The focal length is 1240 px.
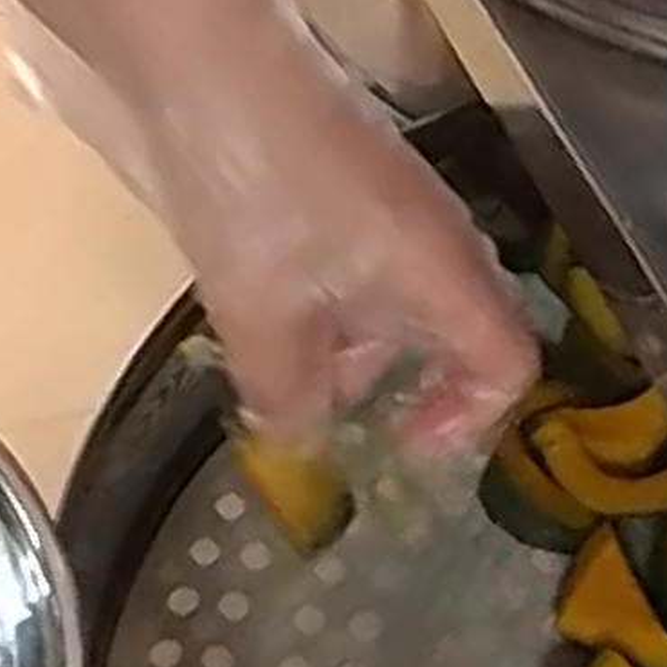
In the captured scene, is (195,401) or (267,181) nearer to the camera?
(267,181)

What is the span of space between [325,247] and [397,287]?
0.030 m

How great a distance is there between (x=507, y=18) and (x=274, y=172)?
183 millimetres

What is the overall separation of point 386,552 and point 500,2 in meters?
0.210

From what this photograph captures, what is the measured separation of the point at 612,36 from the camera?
0.443 metres

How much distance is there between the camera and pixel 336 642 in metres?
0.467

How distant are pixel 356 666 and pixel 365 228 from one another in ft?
0.710

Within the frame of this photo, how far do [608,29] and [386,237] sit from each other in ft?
0.573

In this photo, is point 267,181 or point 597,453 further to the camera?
point 597,453

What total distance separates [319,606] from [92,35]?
247 millimetres

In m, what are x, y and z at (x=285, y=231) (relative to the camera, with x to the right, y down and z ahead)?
(-0.012, -0.025, 0.306)

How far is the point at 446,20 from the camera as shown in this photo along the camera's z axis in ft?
1.558

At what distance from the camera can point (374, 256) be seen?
1.017 ft

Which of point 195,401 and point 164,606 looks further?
point 195,401

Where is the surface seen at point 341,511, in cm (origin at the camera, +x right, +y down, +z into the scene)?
(0.2, 5.4, 37.2)

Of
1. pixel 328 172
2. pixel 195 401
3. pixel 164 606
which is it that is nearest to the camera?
pixel 328 172

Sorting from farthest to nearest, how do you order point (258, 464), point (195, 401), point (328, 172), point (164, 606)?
point (195, 401) → point (164, 606) → point (258, 464) → point (328, 172)

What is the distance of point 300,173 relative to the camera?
306 millimetres

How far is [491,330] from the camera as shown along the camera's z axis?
0.324 m

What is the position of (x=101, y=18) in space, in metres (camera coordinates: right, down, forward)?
(-0.058, -0.079, 0.316)

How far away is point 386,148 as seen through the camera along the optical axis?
0.315m

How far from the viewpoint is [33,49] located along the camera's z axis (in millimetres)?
1469

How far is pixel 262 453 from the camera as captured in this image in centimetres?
35.7
